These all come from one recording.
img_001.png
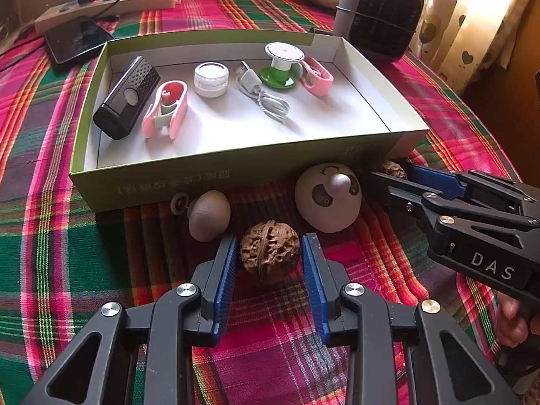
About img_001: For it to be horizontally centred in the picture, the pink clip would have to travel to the right.
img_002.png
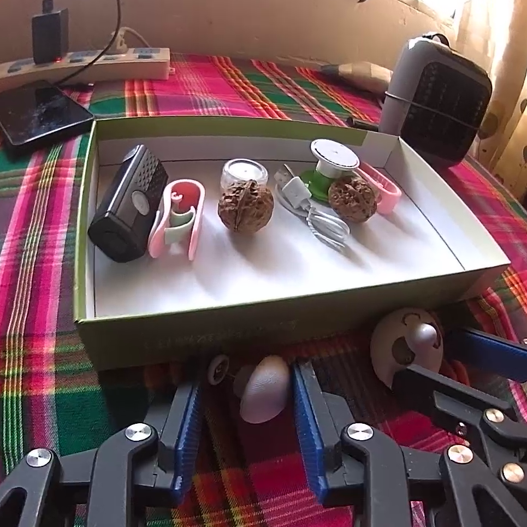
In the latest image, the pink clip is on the right.
